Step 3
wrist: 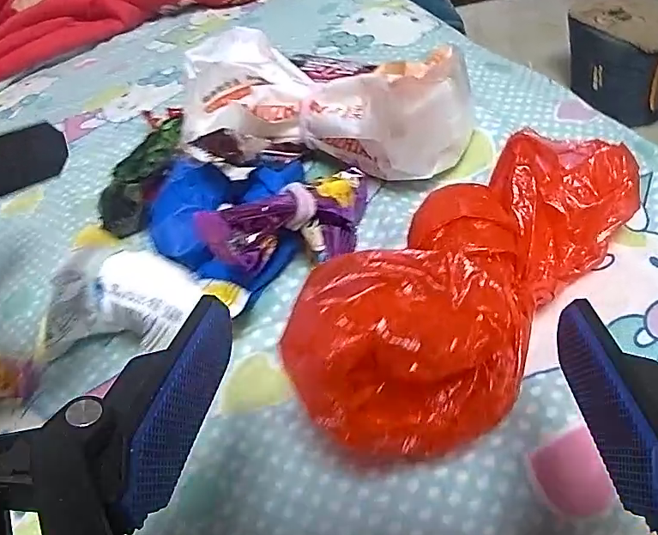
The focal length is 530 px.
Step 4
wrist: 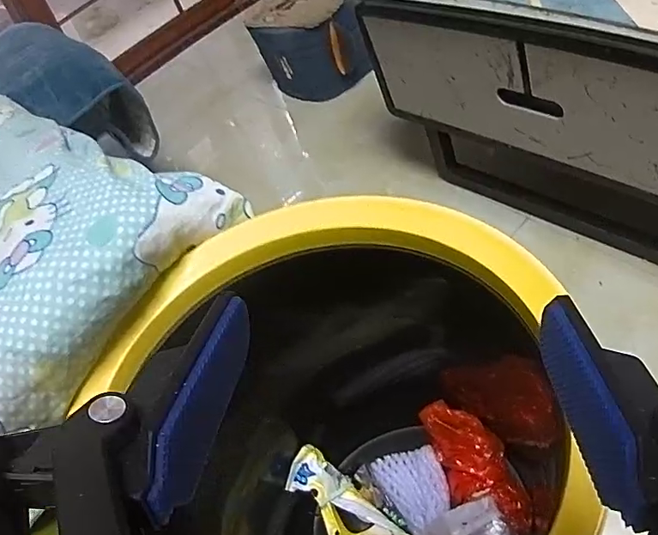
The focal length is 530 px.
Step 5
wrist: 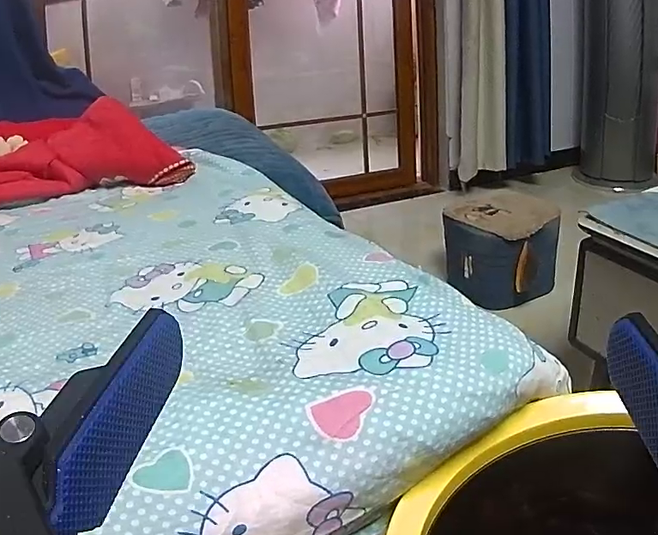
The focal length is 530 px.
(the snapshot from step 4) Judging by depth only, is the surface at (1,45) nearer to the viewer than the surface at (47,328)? No.
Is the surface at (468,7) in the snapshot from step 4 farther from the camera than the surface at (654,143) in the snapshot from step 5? No.
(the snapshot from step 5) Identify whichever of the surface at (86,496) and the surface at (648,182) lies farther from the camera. The surface at (648,182).
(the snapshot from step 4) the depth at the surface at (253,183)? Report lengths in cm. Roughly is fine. 122 cm.
